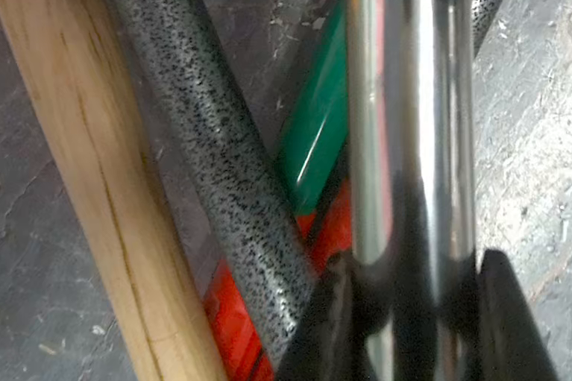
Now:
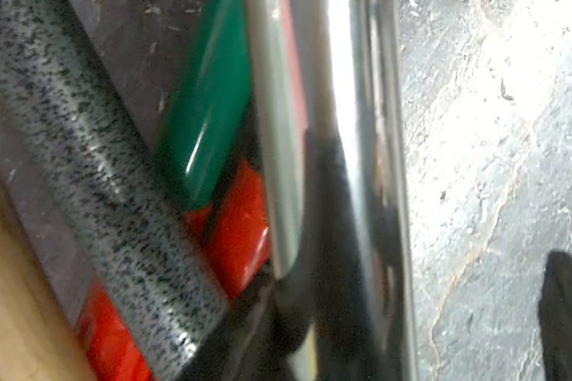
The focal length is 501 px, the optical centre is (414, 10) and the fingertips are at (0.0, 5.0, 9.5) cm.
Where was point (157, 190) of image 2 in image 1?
[276, 195]
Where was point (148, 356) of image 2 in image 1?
[263, 338]
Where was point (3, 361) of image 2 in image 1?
[152, 320]
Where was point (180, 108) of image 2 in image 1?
[295, 124]
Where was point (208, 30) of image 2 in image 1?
[321, 62]
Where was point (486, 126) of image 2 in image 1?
[569, 148]
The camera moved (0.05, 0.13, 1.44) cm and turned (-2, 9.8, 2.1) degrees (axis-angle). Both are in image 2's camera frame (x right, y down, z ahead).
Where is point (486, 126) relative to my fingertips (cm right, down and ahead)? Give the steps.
In image 1: (569, 148)
Lens distortion: small
Without the rotation = (569, 148) rotated by (2, -9.8, -2.1) degrees = (482, 121)
Disparity in y = 121 - 126 = -5 px, too small to triangulate
Estimated depth ≈ 18.4 cm
Right of the camera ≈ 2.7 cm
Down from the camera ≈ 4.0 cm
From the fingertips = (right, down, depth) - fingertips = (2.7, 4.0, 18.4) - (0.0, 5.0, 9.5) = (2.7, -1.0, 8.9) cm
Between the fingers? no
